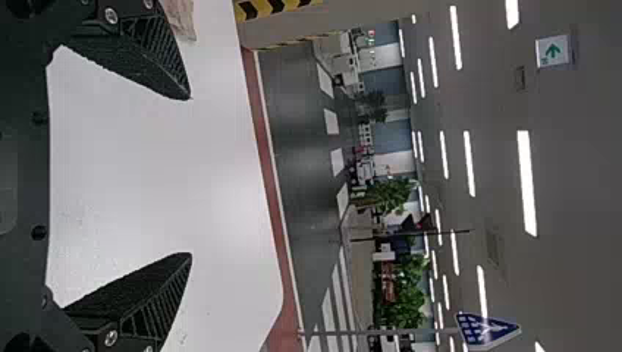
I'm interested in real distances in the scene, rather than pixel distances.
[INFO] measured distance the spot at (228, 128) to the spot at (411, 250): 12.4 m.
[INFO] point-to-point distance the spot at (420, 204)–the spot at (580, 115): 9.0 m.
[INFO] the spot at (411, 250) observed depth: 12.0 m.
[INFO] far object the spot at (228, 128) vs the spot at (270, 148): The spot at (270, 148).
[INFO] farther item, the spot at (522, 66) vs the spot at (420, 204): The spot at (420, 204).
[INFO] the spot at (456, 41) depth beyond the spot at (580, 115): 3.2 m.
